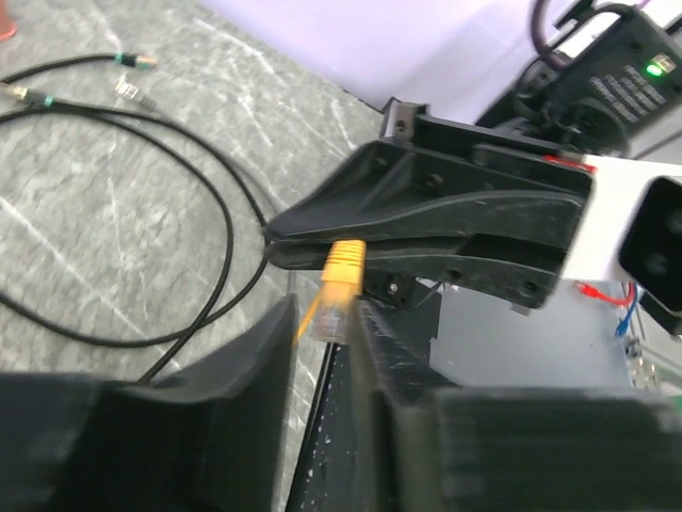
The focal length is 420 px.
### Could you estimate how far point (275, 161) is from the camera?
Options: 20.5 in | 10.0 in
20.5 in

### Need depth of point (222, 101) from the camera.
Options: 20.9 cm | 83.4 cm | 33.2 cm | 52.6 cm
52.6 cm

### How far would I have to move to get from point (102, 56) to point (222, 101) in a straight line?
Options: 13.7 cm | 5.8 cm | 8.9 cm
13.7 cm

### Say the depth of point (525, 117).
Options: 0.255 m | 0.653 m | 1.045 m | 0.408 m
0.255 m

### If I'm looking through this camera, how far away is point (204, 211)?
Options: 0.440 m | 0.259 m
0.440 m

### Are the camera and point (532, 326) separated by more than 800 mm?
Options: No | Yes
No

